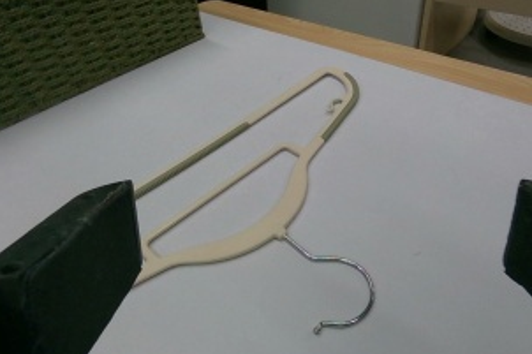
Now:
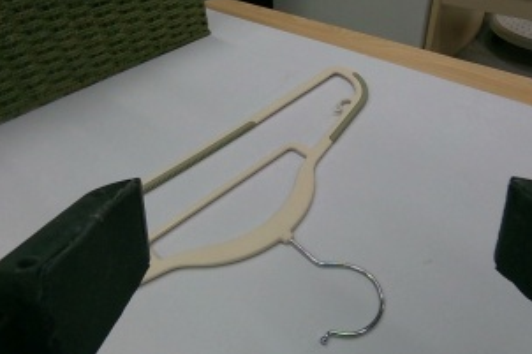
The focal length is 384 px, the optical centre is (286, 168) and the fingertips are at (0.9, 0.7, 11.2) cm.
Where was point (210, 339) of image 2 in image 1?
[208, 332]
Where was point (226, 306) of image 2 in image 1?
[223, 300]
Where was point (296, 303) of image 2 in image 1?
[291, 296]
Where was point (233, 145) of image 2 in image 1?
[228, 146]
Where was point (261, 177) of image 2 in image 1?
[256, 176]
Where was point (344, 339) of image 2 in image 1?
[336, 328]
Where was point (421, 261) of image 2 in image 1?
[412, 254]
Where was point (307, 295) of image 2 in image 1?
[301, 288]
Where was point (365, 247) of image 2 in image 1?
[357, 242]
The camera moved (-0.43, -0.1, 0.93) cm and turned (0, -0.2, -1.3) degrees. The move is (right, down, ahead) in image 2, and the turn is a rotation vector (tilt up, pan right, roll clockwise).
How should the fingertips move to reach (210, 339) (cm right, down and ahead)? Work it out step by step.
Match in image 1: (208, 332)
Lens distortion: small
Without the rotation = (208, 332) rotated by (0, 0.2, 1.3) degrees = (206, 330)
Disparity in y = 330 - 339 = -9 px, too small to triangulate
Depth: about 21.1 cm
Right of the camera = (x - centre x) * depth / focal length = (210 - 286) * 21.1 / 384 = -4.2 cm
Down from the camera = (y - centre y) * depth / focal length = (339 - 168) * 21.1 / 384 = 9.4 cm
From the fingertips = (right, down, depth) - fingertips = (-4.2, 9.4, 21.1) - (0.9, 0.7, 11.2) = (-5.1, 8.7, 9.9) cm
If I closed now, would that point be between the fingertips? no
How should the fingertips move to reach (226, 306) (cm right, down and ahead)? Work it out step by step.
Match in image 1: (223, 300)
Lens distortion: small
Without the rotation = (223, 300) rotated by (0, 0.2, 1.3) degrees = (221, 298)
Disparity in y = 298 - 306 = -8 px, too small to triangulate
Depth: about 22.6 cm
Right of the camera = (x - centre x) * depth / focal length = (226 - 286) * 22.6 / 384 = -3.5 cm
Down from the camera = (y - centre y) * depth / focal length = (306 - 168) * 22.6 / 384 = 8.1 cm
From the fingertips = (right, down, depth) - fingertips = (-3.5, 8.1, 22.6) - (0.9, 0.7, 11.2) = (-4.4, 7.4, 11.4) cm
If I closed now, would that point be between the fingertips? no
